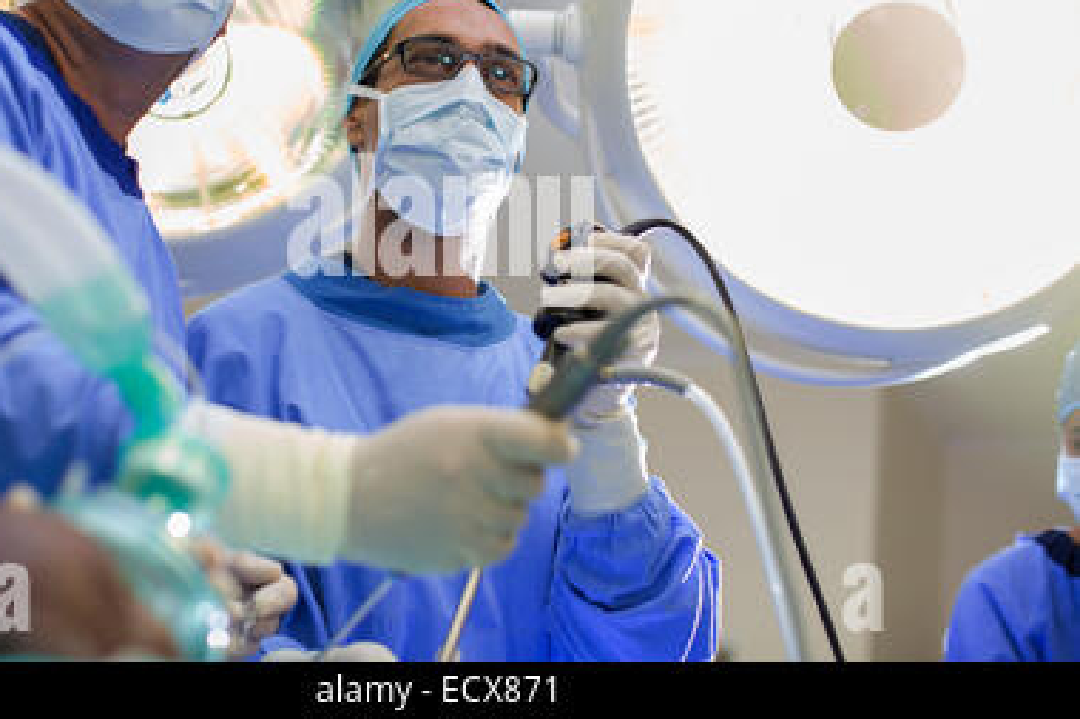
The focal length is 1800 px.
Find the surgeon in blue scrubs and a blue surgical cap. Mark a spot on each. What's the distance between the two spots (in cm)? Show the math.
Surgeon in blue scrubs: at (473, 356), depth ≈ 163.2 cm
Blue surgical cap: at (402, 12), depth ≈ 172.7 cm
Difference in the image plane ≈ 33.1 cm
Depth difference = 172.7 - 163.2 = 9.5 cm
Total distance = √(difference in the image plane² + depth difference²) = √(33.1² + 9.5²) = 34.4 cm
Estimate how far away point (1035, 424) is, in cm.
201.5
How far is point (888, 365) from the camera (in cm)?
157.0
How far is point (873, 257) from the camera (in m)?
1.54
